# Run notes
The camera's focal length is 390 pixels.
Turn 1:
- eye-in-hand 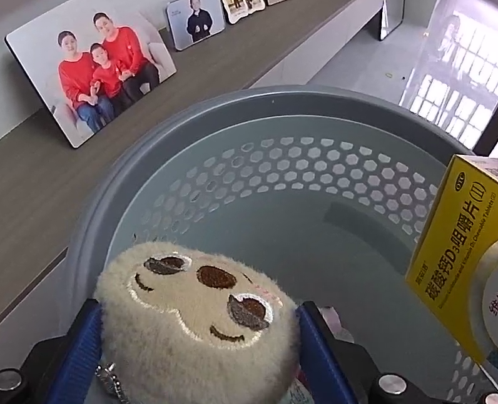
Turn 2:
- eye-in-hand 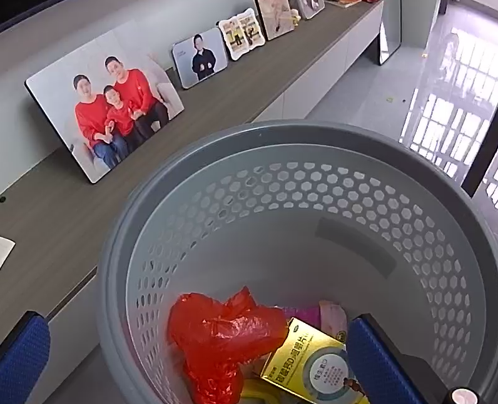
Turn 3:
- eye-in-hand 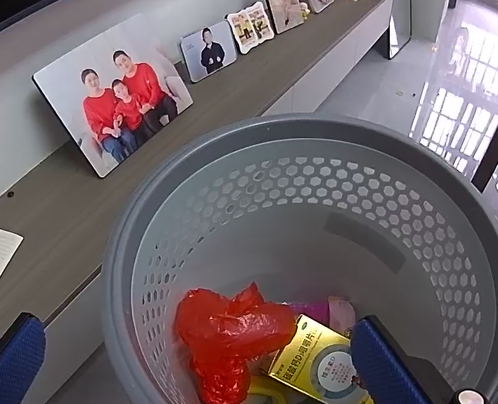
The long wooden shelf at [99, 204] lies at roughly 0.66 meters from the camera.
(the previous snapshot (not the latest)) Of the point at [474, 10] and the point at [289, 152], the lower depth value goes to the point at [289, 152].
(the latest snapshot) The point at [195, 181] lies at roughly 0.28 meters from the camera.
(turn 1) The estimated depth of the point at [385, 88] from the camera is 1.51 meters.
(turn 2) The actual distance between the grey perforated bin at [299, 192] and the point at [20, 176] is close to 0.64 meters.
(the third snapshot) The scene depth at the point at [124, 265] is 0.21 meters.
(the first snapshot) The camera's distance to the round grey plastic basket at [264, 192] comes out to 0.30 meters.
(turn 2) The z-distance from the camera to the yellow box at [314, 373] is 0.32 meters.
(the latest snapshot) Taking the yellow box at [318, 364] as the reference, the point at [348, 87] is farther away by 1.29 meters.
